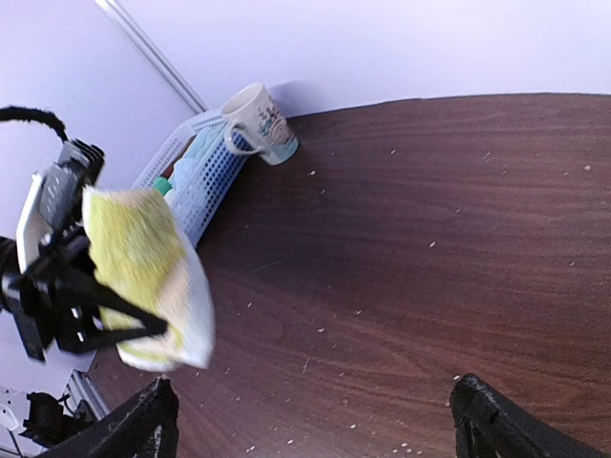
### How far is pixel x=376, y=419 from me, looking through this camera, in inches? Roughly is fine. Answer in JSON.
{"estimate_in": 10}

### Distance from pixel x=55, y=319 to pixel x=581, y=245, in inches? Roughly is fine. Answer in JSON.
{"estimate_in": 18}

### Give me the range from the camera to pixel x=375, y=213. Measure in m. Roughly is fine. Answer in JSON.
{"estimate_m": 0.42}

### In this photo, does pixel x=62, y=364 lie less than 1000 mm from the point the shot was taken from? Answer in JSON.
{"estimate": true}

